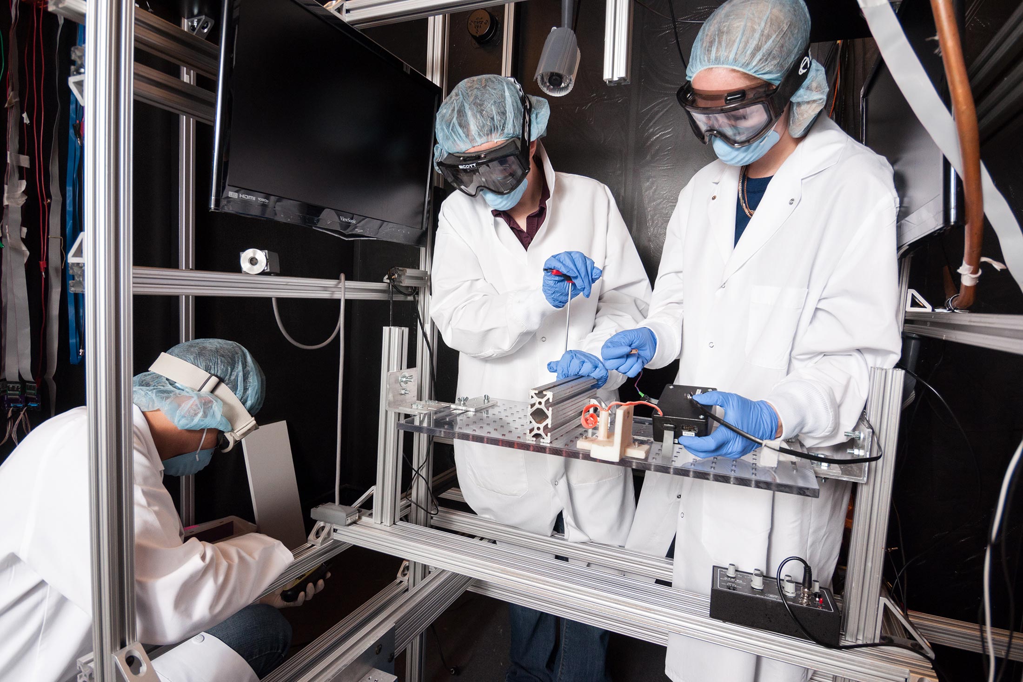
The breadth of the blue hairnet cap at (195, 401) is about 0.193 metres.
Tip to tip, the perforated metal plate at (659, 461) measures about 0.783 metres.
Taking depth into account, the blue hairnet cap at (195, 401) and the perforated metal plate at (659, 461) are 0.922 metres apart.
Measured from the camera, the control box with knob at (769, 606) is 1.172 metres away.
